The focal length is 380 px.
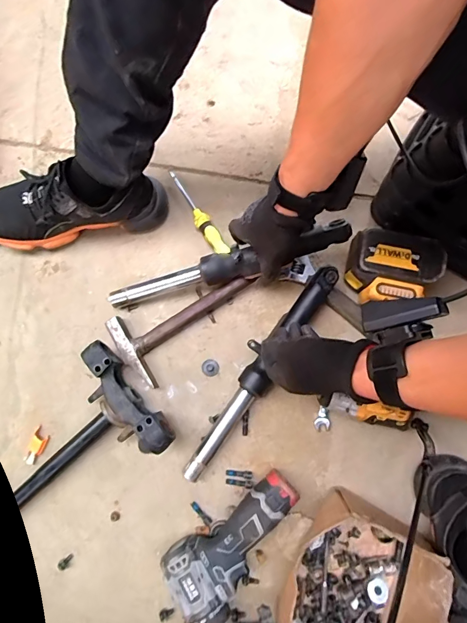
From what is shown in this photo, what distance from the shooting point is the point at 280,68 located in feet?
2.177

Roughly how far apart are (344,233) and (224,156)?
0.256 m

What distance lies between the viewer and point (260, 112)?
2.139 feet

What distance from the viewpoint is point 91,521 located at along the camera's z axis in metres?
0.542

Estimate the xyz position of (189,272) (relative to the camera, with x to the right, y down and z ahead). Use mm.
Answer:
(-65, -57, 558)

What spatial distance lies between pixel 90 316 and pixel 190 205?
0.239m

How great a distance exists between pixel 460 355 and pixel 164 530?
1.507 ft

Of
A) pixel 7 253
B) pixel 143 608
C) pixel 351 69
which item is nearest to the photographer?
pixel 351 69

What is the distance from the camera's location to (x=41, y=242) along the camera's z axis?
582mm

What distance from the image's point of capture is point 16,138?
65.6 cm

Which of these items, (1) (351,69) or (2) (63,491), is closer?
(1) (351,69)

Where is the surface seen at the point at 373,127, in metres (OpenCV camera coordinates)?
(0.116, -0.152, 0.315)

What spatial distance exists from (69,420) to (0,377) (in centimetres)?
13.3

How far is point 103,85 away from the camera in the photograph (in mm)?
391

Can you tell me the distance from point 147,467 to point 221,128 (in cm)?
55.7

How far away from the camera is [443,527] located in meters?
0.449

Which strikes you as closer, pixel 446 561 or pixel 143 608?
pixel 446 561

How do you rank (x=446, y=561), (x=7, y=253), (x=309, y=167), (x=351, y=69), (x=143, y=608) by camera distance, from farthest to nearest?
(x=7, y=253)
(x=143, y=608)
(x=446, y=561)
(x=309, y=167)
(x=351, y=69)

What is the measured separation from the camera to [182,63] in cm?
38.4

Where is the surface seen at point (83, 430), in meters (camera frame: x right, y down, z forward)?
(-0.213, 0.170, 0.540)

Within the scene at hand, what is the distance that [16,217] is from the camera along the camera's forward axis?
1.806 ft

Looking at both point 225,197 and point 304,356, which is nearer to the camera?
point 304,356

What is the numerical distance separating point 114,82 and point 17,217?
0.272m
